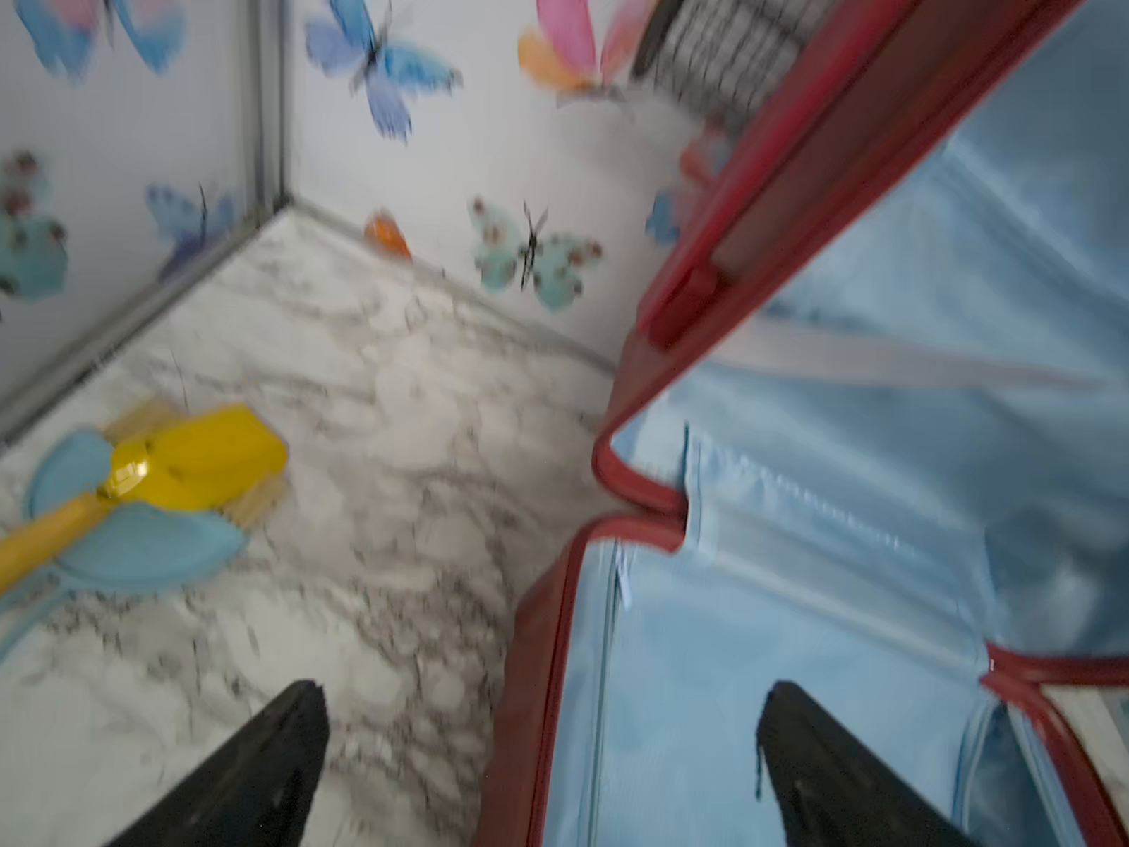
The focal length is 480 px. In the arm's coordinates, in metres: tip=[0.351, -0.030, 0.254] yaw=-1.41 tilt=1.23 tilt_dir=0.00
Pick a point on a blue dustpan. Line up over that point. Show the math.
Blue dustpan: at (152, 547)
Where the gripper would land: (358, 815)
Error right in the picture: about -0.146 m
Error up in the picture: about 0.114 m
Picture right, in the arm's axes = (cos(yaw), sin(yaw)) = (cos(-1.41), sin(-1.41)) = (0.160, -0.987)
Picture up, in the arm's axes = (-sin(yaw), cos(yaw)) = (0.987, 0.160)
Move = error right * picture right + error up * picture up = -0.146 * (0.160, -0.987) + 0.114 * (0.987, 0.160) = (0.089, 0.162) m
Goal = tip + move = (0.351, -0.030) + (0.089, 0.162) = (0.440, 0.132) m
Distance to move = sqrt(0.089^2 + 0.162^2) = 0.185 m
Lined up before moving (within 0.02 m)? 0.185 >= 0.02, so no
